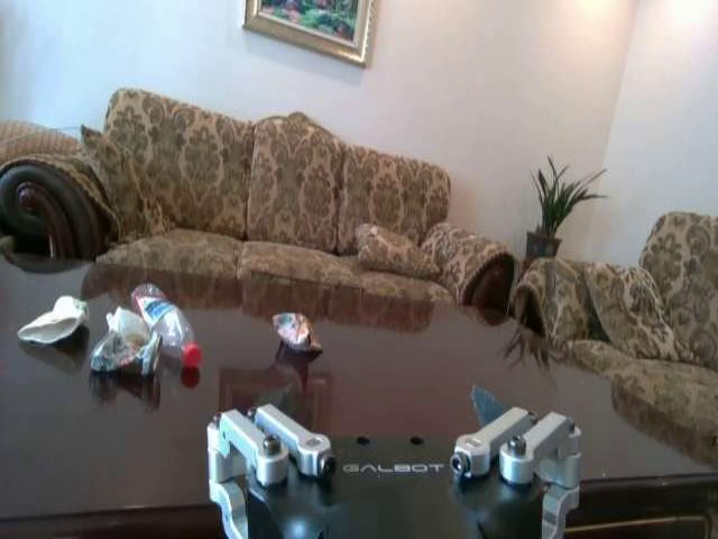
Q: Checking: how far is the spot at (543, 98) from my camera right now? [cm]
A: Approximately 266.0cm.
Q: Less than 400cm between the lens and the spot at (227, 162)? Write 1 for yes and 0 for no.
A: 1
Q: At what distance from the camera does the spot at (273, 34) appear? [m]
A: Approximately 2.152m.
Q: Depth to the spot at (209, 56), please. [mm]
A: Approximately 2089mm.
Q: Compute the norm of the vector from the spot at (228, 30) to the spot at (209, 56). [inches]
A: Approximately 6.2in.
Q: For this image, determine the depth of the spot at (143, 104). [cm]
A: Approximately 179.2cm.
